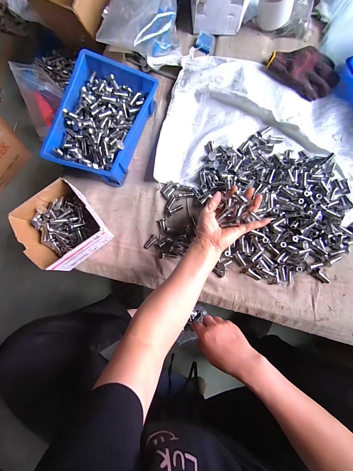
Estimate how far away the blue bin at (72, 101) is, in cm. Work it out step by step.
Opposite edges: (124, 64), (81, 170)
True size ≈ 26.3 cm
Size in the image = √((124 − 81)² + (170 − 64)²) = 114 px
Focal length ≈ 200 px
Depth = focal length × true size / size in the image = 200 × 26.3 / 114 = 46.1 cm
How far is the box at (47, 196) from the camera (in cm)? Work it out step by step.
Opposite edges: (32, 196), (82, 262)
True size ≈ 17.8 cm
Size in the image = √((82 − 32)² + (262 − 196)²) = 83 px
Depth = focal length × true size / size in the image = 200 × 17.8 / 83 = 42.9 cm
